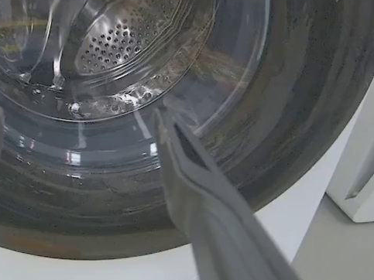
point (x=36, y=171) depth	16 in
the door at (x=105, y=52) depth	16 in
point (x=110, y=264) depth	20 in
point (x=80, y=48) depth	15 in
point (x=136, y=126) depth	17 in
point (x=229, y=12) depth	16 in
